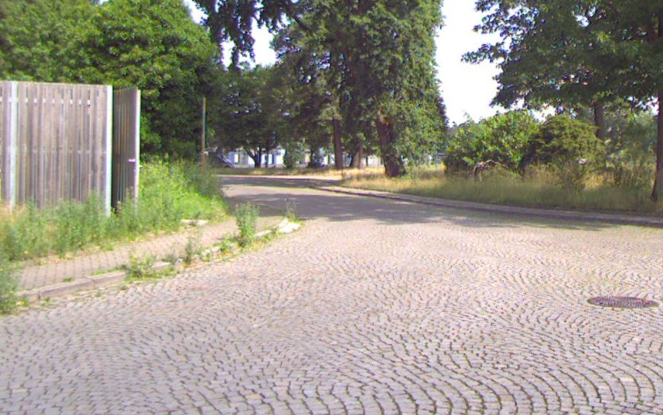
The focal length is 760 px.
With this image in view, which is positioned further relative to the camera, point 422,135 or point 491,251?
point 422,135

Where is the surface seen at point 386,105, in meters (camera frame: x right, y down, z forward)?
(3.12, -5.53, 42.63)

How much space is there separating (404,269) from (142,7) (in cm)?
1687

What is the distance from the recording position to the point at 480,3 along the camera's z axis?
82.6 ft

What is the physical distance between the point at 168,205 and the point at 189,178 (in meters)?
5.37

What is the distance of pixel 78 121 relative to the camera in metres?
14.7

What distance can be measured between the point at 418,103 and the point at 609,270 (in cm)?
3351

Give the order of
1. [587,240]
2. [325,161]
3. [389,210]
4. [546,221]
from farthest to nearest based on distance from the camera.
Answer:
[325,161] > [389,210] > [546,221] > [587,240]

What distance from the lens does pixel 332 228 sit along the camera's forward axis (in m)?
16.5

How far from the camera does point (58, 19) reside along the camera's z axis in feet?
87.1

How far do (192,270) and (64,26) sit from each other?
16.4 metres

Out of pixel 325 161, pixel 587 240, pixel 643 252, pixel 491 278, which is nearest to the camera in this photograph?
pixel 491 278

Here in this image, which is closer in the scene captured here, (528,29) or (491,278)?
(491,278)

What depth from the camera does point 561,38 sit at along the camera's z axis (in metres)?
23.0

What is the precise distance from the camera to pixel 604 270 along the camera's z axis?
33.6 ft

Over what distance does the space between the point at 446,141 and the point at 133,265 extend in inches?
1115

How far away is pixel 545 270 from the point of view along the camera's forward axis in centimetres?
1013

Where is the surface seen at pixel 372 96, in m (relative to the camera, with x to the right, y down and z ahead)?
(2.15, -5.43, 38.81)

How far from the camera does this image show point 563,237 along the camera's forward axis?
46.2 feet

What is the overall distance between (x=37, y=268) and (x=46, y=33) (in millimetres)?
18350

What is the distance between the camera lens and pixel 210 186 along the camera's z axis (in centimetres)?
2124

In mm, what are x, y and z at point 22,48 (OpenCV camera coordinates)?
(-9912, -4983, 25610)

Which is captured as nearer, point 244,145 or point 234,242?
point 234,242
